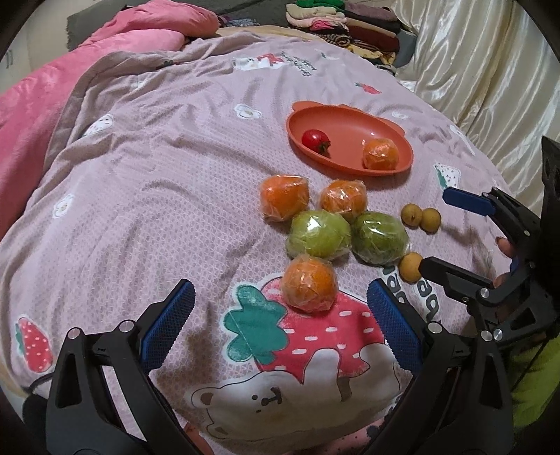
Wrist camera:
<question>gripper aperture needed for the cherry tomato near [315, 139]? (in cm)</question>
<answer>3.2 centimetres</answer>
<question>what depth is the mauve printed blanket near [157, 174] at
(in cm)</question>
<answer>18.1 centimetres</answer>
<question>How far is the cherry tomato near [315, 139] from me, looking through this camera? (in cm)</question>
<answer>21.5 centimetres</answer>
